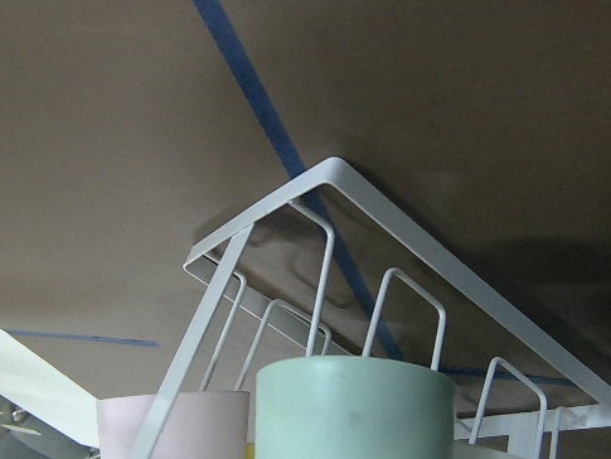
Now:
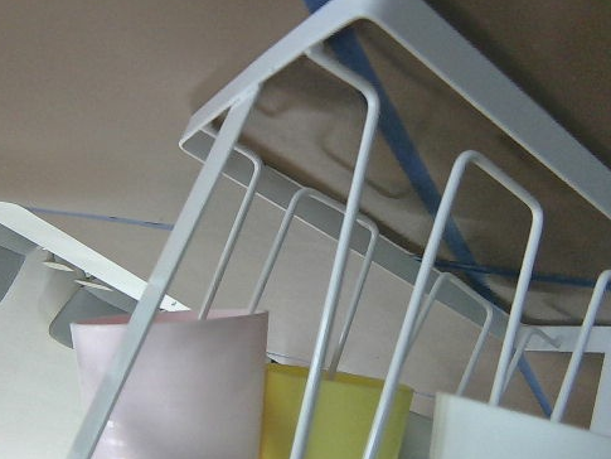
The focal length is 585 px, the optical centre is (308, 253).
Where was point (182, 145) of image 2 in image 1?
[185, 267]
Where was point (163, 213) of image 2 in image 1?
[146, 330]
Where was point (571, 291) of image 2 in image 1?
[477, 383]
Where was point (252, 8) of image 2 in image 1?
[252, 175]
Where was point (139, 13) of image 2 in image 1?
[170, 174]
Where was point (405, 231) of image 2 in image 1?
[349, 335]
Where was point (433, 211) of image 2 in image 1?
[370, 315]
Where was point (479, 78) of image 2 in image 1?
[397, 221]
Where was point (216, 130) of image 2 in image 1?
[216, 255]
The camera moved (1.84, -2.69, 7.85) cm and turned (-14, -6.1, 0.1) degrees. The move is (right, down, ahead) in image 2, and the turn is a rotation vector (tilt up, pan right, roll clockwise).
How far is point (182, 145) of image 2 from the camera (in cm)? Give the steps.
Same point in image 1: (185, 267)
Lens distortion: small
Without the rotation = (185, 267) rotated by (14, 6.1, -0.1) degrees = (247, 123)
Parallax in x = 247 - 182 = 65 px
Pixels from centre = 247 - 308 = -61 px
Depth = (focal length * move right - pixels from centre * move ahead) / parallax = (585 * 1.84 - (-61) * 7.85) / 65 = (1076.4 - (-478.85)) / 65 = 1555.25 / 65 = 23.9 cm
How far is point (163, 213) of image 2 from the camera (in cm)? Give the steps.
Same point in image 1: (146, 330)
Lens distortion: small
Without the rotation = (146, 330) rotated by (14, 6.1, -0.1) degrees = (212, 186)
Parallax in x = 212 - 163 = 49 px
Pixels from centre = 212 - 308 = -96 px
Depth = (focal length * move right - pixels from centre * move ahead) / parallax = (585 * 1.84 - (-96) * 7.85) / 49 = (1076.4 - (-753.6)) / 49 = 1830 / 49 = 37.3 cm
